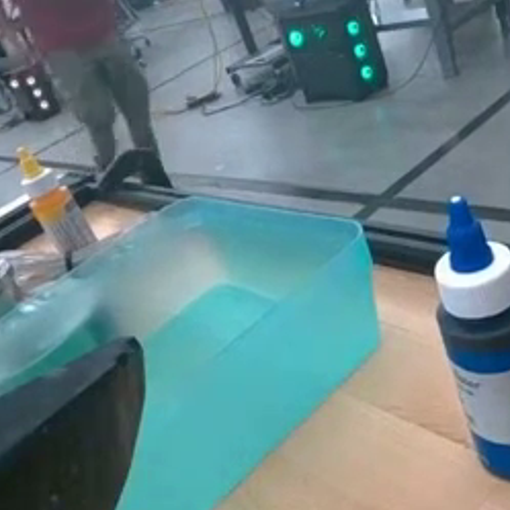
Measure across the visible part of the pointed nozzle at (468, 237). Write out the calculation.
True size ≈ 2.3 cm
Endpoints: (465, 202), (472, 269)
Apparent size = √((472 - 465)² + (269 - 202)²) = 67 px
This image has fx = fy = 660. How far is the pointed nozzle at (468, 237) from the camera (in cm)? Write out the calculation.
Distance = focal length × true size / apparent size = 660 × 2.3 / 67 = 22.7 cm
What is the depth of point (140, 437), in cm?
26.7
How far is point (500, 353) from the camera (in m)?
0.23
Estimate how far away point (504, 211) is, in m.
2.10
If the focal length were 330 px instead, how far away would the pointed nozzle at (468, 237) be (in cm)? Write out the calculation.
Distance = focal length × true size / apparent size = 330 × 2.3 / 67 = 11.3 cm
